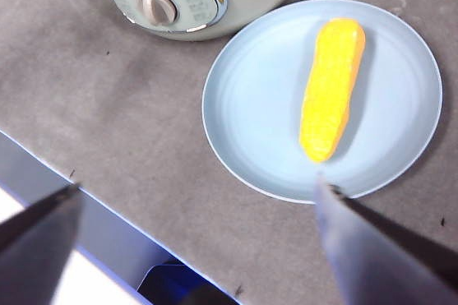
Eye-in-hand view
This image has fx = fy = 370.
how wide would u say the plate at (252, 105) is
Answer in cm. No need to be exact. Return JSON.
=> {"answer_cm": 20}
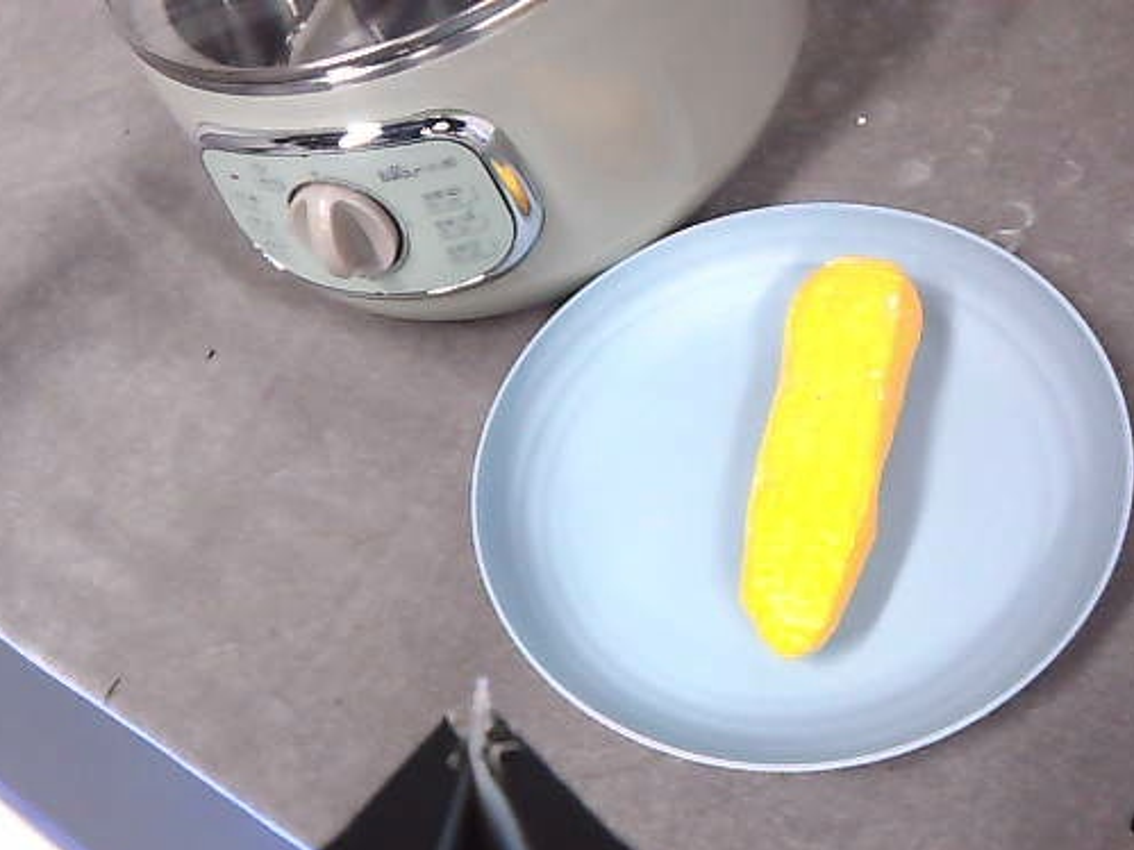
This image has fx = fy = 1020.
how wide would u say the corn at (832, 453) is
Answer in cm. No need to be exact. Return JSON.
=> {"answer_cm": 4}
